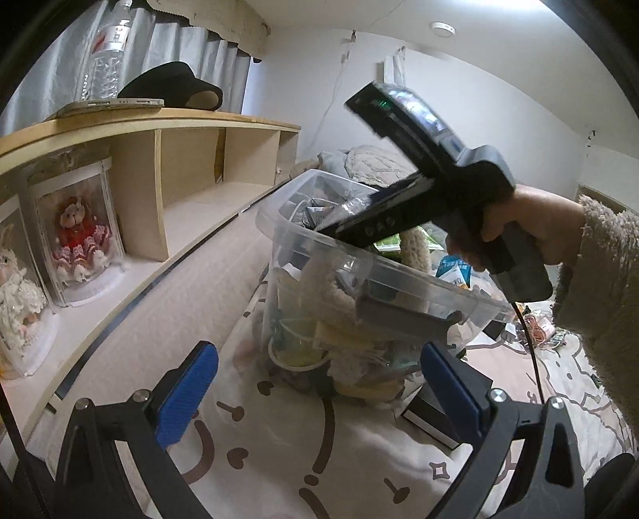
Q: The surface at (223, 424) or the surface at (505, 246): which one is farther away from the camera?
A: surface at (223, 424)
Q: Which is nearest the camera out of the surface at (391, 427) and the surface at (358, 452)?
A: surface at (358, 452)
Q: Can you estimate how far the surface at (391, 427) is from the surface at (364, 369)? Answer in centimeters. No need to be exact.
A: 10
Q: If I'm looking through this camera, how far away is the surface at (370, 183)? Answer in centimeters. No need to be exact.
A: 83
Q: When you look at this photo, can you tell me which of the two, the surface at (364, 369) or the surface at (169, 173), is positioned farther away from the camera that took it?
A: surface at (169, 173)
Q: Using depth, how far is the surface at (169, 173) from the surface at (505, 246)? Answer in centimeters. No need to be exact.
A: 82
